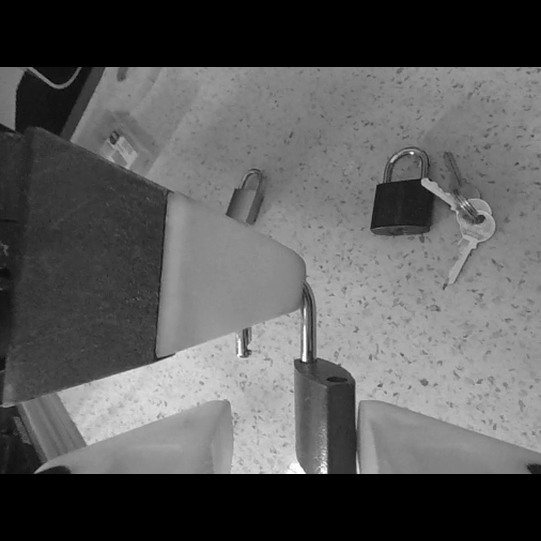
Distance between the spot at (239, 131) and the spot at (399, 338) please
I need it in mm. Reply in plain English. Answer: The vector from the spot at (239, 131) to the spot at (399, 338) has a length of 220 mm.
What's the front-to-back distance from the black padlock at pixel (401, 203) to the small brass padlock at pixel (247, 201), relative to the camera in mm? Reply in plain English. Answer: Subtracting the depth of the black padlock at pixel (401, 203) from that of the small brass padlock at pixel (247, 201) gives 82 mm.
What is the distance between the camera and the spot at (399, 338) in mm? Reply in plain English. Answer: Looking through the camera, the spot at (399, 338) is about 214 mm away.
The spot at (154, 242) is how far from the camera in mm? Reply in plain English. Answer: In this image, the depth of the spot at (154, 242) is roughly 87 mm.
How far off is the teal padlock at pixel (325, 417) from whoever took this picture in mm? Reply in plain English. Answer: As far as I can tell, the teal padlock at pixel (325, 417) is 85 mm from the camera.
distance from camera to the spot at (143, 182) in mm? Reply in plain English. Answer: From the lens, the spot at (143, 182) is about 87 mm away.
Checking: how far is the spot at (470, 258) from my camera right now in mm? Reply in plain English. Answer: The spot at (470, 258) is at a depth of 203 mm.
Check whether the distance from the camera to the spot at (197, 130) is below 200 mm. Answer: Nope.
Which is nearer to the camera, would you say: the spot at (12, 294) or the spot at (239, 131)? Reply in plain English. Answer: The spot at (12, 294) and the spot at (239, 131) differ in depth, and the closer of them is the spot at (12, 294).
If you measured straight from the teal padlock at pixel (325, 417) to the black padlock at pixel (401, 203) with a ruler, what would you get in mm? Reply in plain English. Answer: The real-world distance between the teal padlock at pixel (325, 417) and the black padlock at pixel (401, 203) is approximately 162 mm.
